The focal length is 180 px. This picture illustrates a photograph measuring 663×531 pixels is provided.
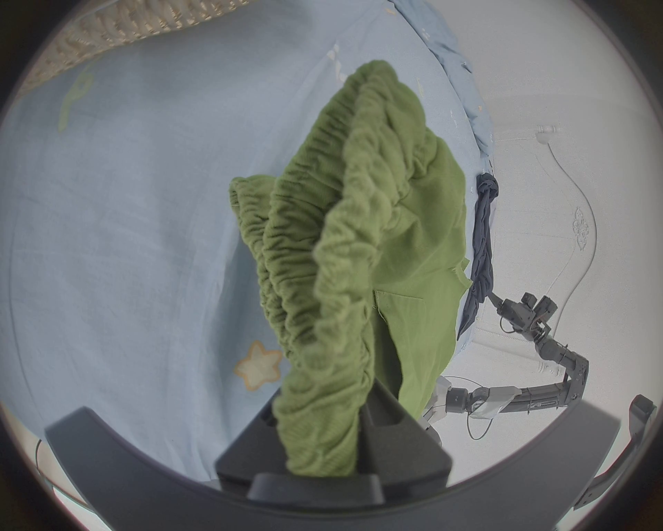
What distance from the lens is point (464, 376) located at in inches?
26.90

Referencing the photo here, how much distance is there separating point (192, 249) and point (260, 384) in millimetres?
102

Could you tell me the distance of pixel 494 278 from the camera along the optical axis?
2.409ft

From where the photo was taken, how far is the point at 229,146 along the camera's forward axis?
0.257ft

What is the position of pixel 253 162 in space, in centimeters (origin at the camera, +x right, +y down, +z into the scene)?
(-4.4, -5.9, 8.8)

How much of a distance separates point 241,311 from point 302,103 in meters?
0.144

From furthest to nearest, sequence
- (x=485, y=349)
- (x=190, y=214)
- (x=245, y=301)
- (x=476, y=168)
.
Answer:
(x=485, y=349) > (x=476, y=168) > (x=245, y=301) > (x=190, y=214)

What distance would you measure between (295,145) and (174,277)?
0.105 meters

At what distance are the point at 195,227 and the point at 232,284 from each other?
3.6 centimetres

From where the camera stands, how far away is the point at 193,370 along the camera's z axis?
0.080 meters

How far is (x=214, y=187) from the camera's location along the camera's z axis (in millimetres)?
79

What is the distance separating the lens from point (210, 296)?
85mm

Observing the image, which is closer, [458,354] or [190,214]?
[190,214]

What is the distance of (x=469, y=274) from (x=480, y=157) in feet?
1.923

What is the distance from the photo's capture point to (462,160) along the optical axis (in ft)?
1.178

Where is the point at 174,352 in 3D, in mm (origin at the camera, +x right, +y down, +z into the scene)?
(-87, 48, 74)

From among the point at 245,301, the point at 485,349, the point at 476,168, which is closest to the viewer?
the point at 245,301

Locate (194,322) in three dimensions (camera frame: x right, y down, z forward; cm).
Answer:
(-7.4, 3.1, 8.1)

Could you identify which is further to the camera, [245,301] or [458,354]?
[458,354]

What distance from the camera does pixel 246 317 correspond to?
0.328 feet

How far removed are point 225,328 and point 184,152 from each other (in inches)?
3.87

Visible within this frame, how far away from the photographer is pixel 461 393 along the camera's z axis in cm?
40.2

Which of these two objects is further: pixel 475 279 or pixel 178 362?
pixel 475 279
